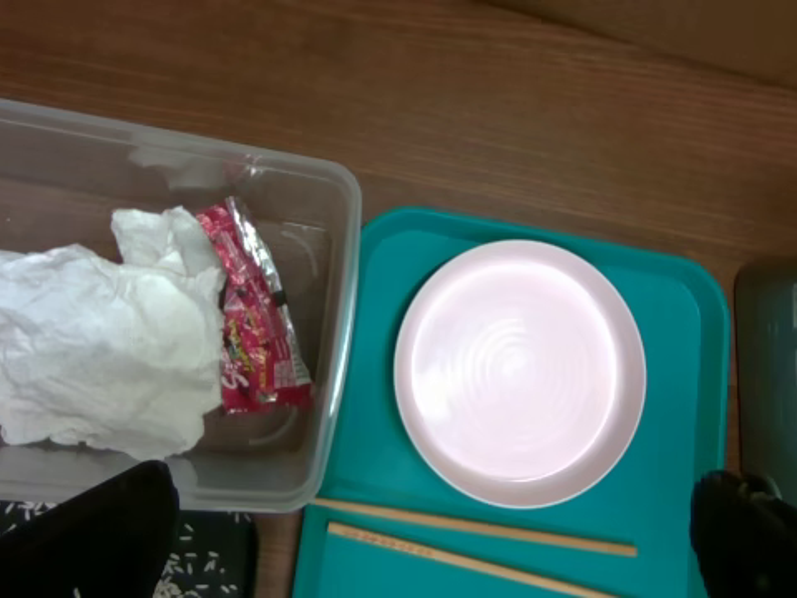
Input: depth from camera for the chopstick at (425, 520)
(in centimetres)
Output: 37.0 cm
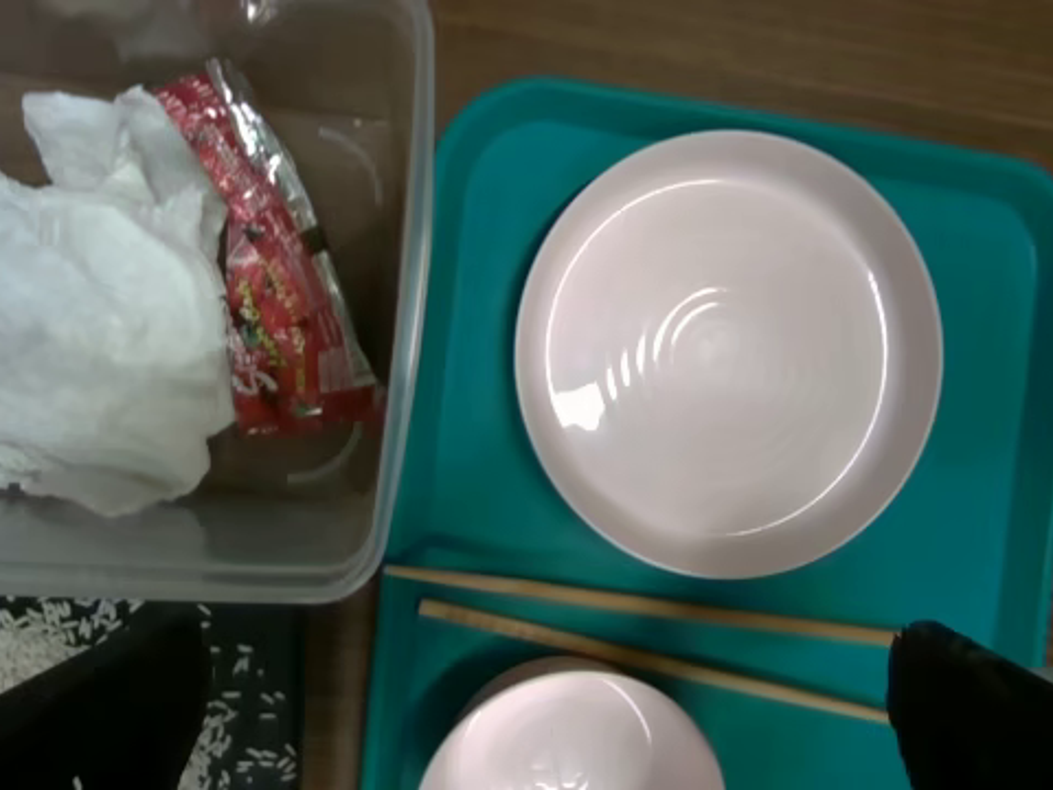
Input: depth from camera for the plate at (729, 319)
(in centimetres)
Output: 31.6 cm
